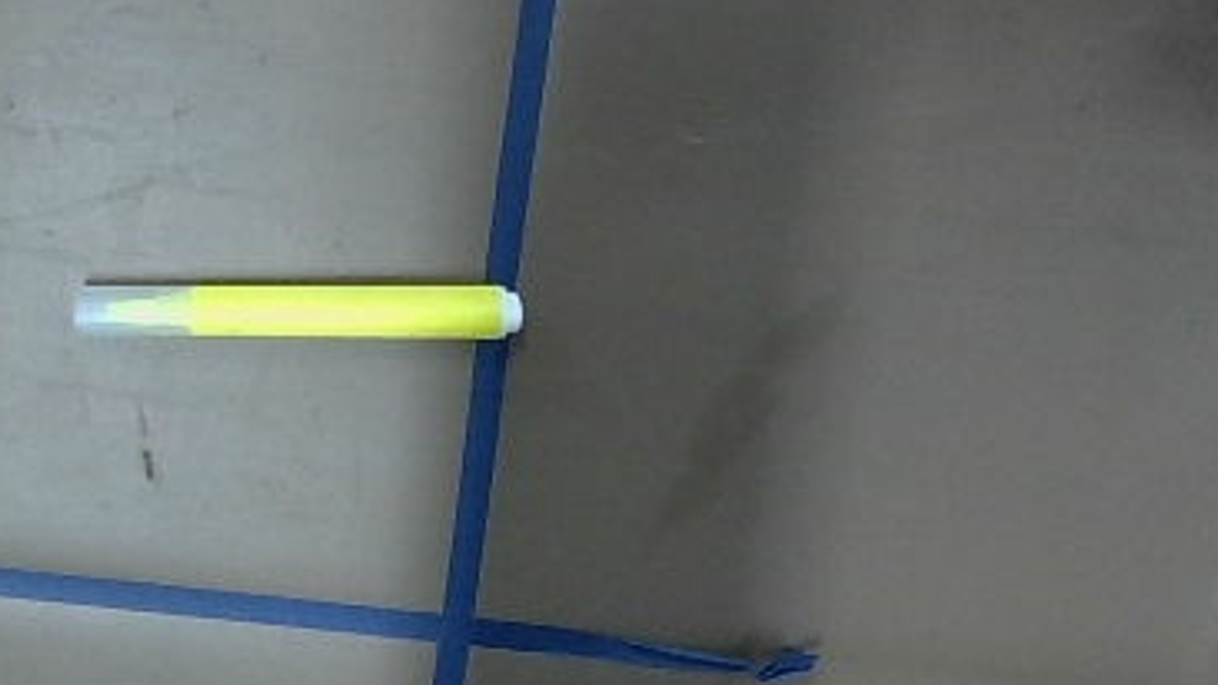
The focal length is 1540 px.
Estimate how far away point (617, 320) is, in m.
0.467
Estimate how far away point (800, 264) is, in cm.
46.2
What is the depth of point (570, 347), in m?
0.469
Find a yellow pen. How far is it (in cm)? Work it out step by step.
Position in the image: (207, 307)
Edges: (74, 310), (520, 310)
Size in pixels = 520 - 74 = 446 px
Physical size ≈ 13.5 cm
Distance from the camera = focal length * physical size / size in pixels = 1540 * 13.5 / 446 = 46.6 cm
